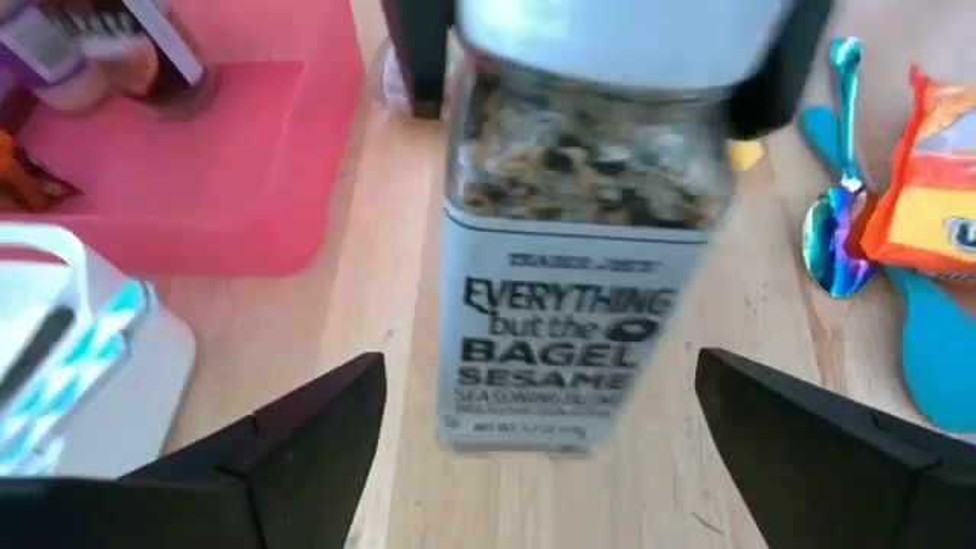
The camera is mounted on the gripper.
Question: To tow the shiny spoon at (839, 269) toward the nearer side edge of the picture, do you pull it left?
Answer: No.

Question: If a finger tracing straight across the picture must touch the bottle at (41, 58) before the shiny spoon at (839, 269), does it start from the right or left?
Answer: Left.

